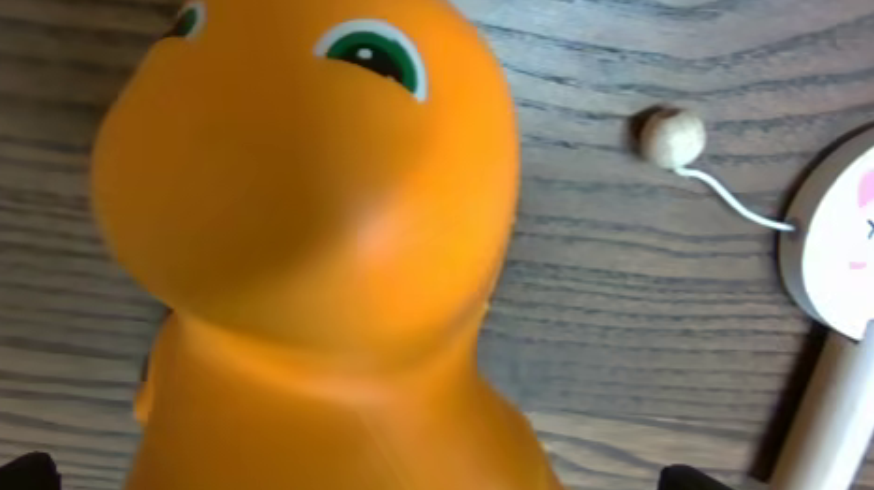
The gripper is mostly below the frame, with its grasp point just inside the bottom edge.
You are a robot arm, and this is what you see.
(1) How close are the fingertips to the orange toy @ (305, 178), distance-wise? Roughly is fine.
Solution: 5 cm
